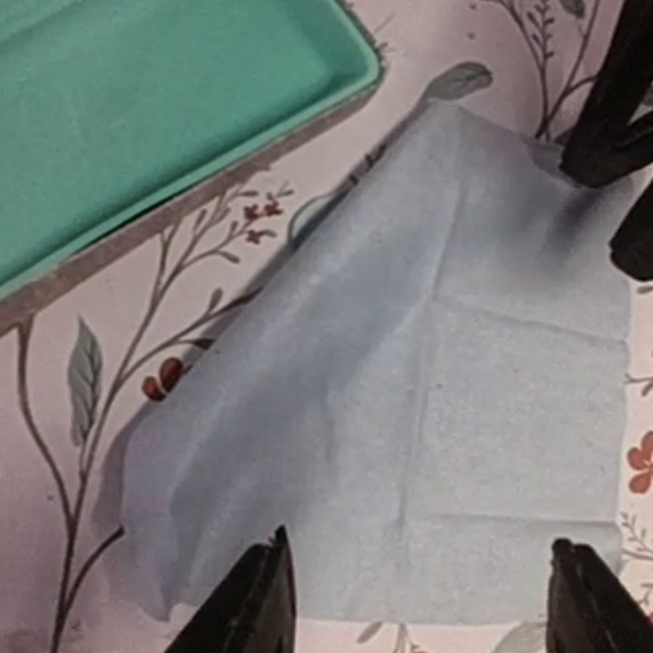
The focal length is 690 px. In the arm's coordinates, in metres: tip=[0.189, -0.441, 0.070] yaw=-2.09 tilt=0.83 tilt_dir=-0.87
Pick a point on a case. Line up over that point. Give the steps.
Case: at (43, 98)
Going straight down, the gripper lands at: (328, 528)
Gap right in the image ≈ -0.079 m
Gap up in the image ≈ 0.100 m
Image right, in the arm's axes = (cos(yaw), sin(yaw)) = (cos(-2.09), sin(-2.09)) = (-0.496, -0.868)
Image up, in the arm's axes = (-sin(yaw), cos(yaw)) = (0.868, -0.496)
Move = gap right * image right + gap up * image up = -0.079 * (-0.496, -0.868) + 0.100 * (0.868, -0.496) = (0.126, 0.019) m
Target = tip + move = (0.189, -0.441) + (0.126, 0.019) = (0.315, -0.422) m
Length of the move = sqrt(0.126^2 + 0.019^2) = 0.127 m
Lined up to begin with (within 0.02 m)? 0.127 >= 0.02, so no
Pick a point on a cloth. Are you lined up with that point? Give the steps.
Cloth: at (425, 358)
Going straight down, the gripper lands at: (328, 528)
Gap right in the image ≈ 0.024 m
Gap up in the image ≈ 0.043 m
Image right, in the arm's axes = (cos(yaw), sin(yaw)) = (cos(-2.09), sin(-2.09)) = (-0.496, -0.868)
Image up, in the arm's axes = (-sin(yaw), cos(yaw)) = (0.868, -0.496)
Move = gap right * image right + gap up * image up = 0.024 * (-0.496, -0.868) + 0.043 * (0.868, -0.496) = (0.025, -0.042) m
Target = tip + move = (0.189, -0.441) + (0.025, -0.042) = (0.214, -0.483) m
Length of the move = sqrt(0.025^2 + (-0.042)^2) = 0.049 m
Lined up (within 0.02 m)? 0.049 >= 0.02, so no
